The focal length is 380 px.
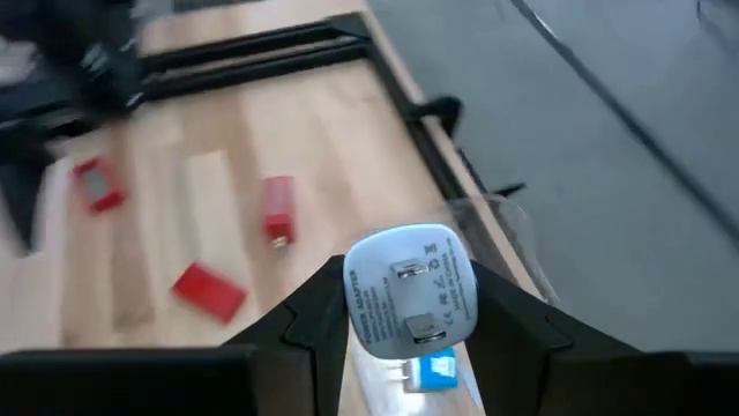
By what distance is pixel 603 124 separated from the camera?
5.654ft

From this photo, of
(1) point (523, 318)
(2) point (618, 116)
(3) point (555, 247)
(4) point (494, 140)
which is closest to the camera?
(1) point (523, 318)

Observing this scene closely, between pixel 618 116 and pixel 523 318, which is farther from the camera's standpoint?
pixel 618 116

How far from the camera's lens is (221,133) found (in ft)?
1.561

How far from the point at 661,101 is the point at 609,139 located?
0.436 meters

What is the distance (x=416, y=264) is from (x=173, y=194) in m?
0.417

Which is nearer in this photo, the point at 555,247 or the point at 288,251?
the point at 288,251

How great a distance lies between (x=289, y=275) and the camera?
384 millimetres

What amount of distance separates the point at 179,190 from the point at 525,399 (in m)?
0.445

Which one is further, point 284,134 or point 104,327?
point 284,134

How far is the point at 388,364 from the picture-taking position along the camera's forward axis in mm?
345

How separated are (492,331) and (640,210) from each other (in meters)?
1.758

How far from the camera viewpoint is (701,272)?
4.468 feet

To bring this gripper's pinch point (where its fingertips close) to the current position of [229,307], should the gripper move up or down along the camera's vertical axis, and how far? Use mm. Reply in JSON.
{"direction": "down", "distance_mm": 73}

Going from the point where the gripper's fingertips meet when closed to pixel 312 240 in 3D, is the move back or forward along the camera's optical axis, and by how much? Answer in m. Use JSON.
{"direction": "forward", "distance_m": 0.296}

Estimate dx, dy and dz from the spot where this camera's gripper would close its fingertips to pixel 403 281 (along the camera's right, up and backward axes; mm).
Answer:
(-3, 2, 24)

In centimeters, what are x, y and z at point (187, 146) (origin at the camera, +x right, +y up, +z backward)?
(-22.8, 8.0, -46.4)

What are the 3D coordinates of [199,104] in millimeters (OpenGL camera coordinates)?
(-230, 141, -499)

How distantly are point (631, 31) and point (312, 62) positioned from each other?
92.04 inches

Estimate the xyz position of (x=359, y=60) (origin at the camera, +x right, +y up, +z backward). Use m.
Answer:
(-0.017, 0.223, -0.557)

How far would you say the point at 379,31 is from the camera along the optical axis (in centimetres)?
56.9

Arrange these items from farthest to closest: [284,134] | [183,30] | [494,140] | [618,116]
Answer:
[618,116], [494,140], [183,30], [284,134]

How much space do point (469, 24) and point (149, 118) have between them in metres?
1.982

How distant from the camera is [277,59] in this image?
0.531 m

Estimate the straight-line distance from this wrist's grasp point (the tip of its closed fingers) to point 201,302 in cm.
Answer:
30.4

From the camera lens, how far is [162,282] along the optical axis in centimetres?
37.5

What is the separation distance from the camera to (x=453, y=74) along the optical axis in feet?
6.011
